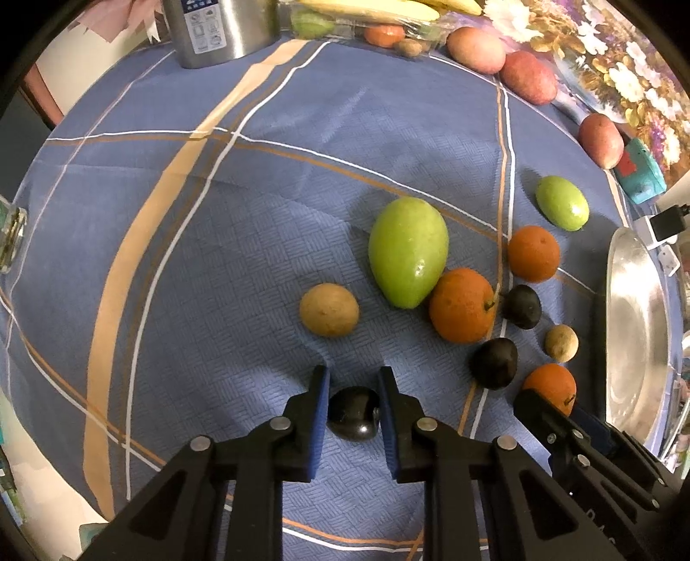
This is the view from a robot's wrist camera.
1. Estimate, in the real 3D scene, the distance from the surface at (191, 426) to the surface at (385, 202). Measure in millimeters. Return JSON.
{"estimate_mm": 165}
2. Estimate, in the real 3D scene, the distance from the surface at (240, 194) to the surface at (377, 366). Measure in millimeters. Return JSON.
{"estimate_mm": 122}
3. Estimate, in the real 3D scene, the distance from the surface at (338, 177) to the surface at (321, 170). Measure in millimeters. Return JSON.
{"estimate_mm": 11}
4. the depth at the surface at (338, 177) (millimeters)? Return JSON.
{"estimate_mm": 143}
